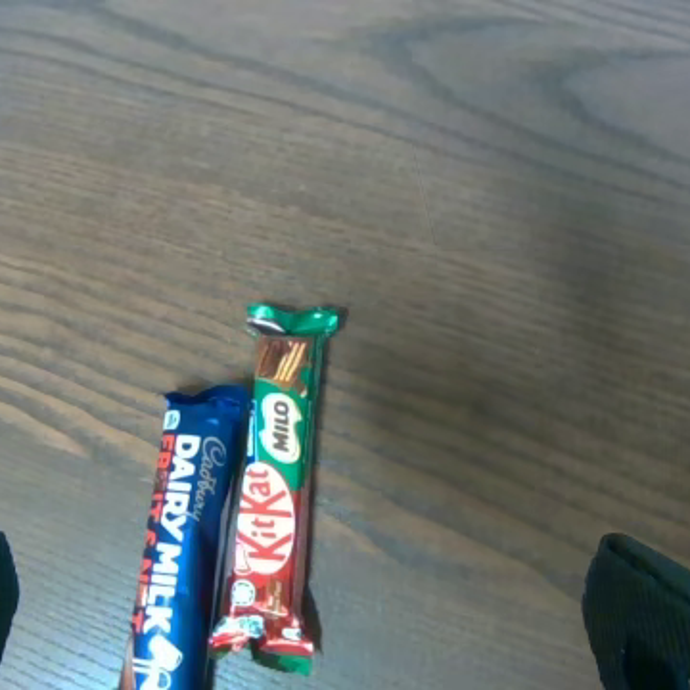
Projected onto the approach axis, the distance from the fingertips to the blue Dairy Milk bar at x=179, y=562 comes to 10.2 centimeters.
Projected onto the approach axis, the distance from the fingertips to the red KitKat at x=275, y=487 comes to 12.0 centimeters.
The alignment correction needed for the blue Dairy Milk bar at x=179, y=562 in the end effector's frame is 4.2 centimeters to the left and 10.2 centimeters down.
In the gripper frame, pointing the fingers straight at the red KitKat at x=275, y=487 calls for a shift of 0.7 centimeters to the left and 8.1 centimeters down.
